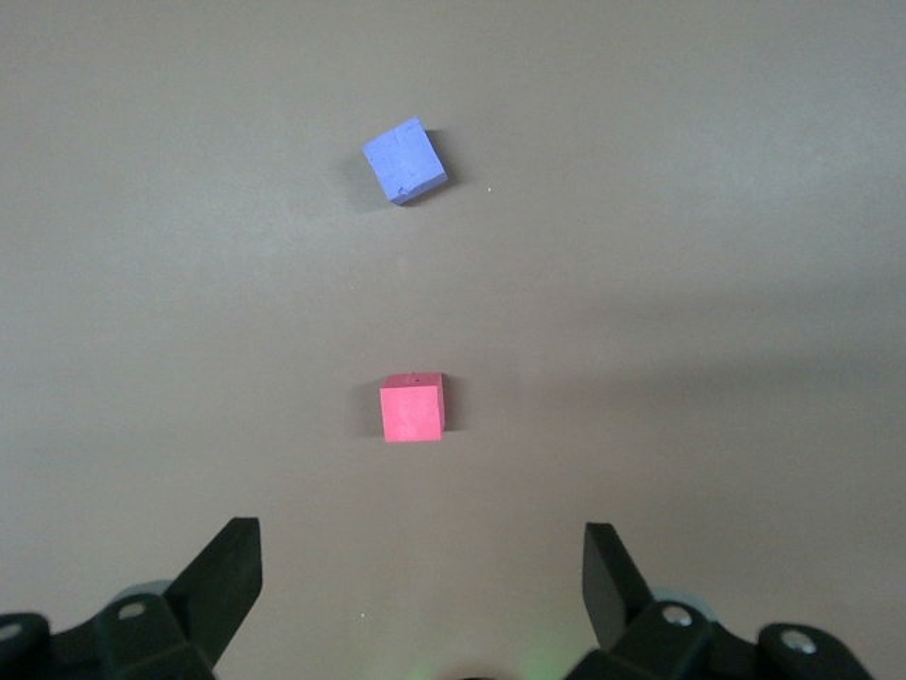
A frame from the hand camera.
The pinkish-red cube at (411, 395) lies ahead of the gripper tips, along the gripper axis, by 40 cm.
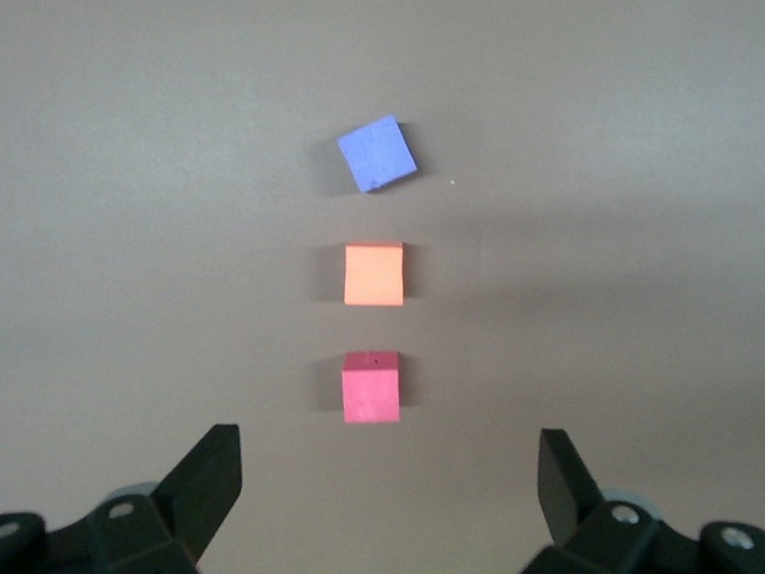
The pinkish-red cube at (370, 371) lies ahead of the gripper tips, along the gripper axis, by 37 cm.
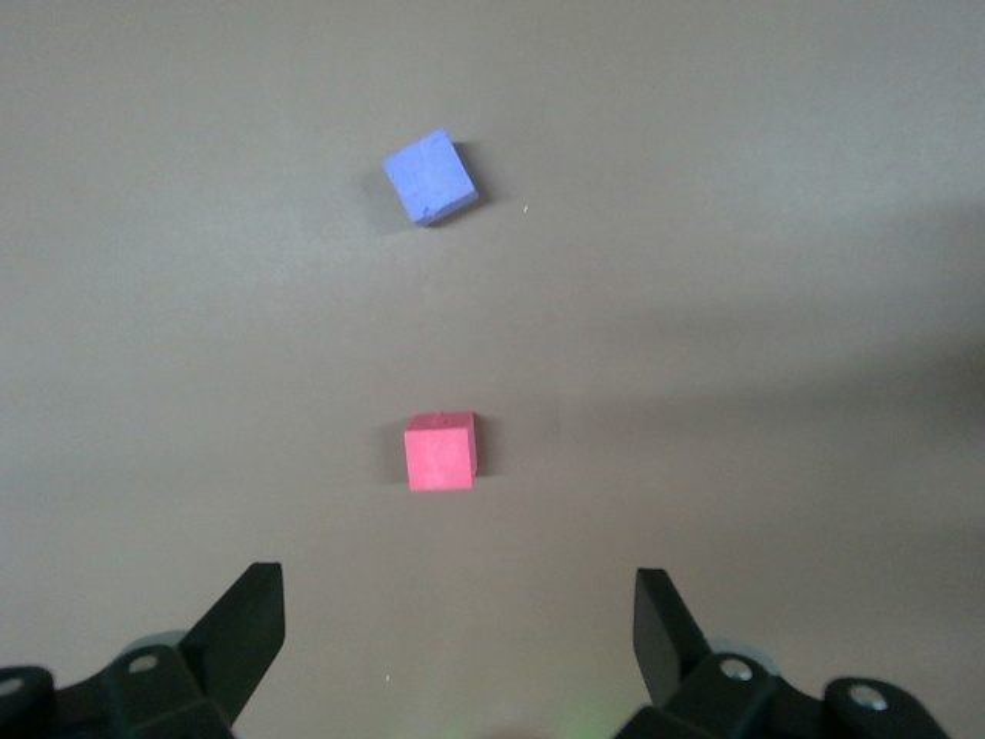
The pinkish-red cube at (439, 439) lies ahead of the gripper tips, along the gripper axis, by 39 cm.
